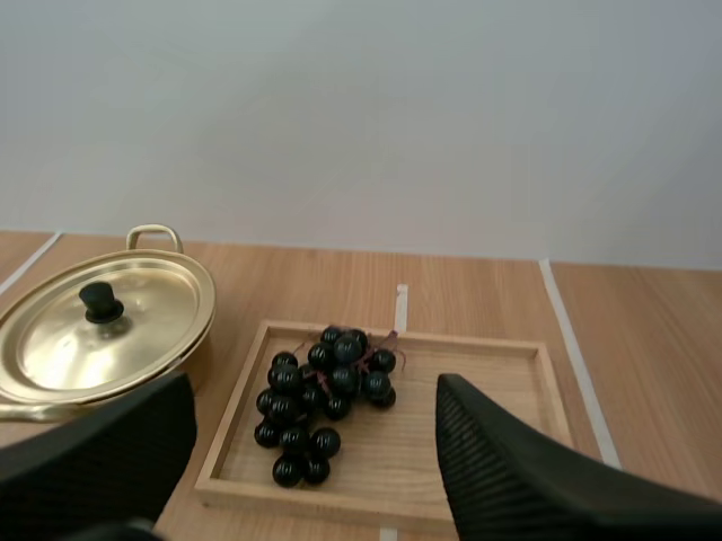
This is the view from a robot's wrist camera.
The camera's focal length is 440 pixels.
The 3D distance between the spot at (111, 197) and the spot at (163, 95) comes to 16 cm.
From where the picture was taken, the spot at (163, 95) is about 43 cm away.
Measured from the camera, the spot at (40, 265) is 51 cm away.
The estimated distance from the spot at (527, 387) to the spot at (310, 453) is 19 cm.
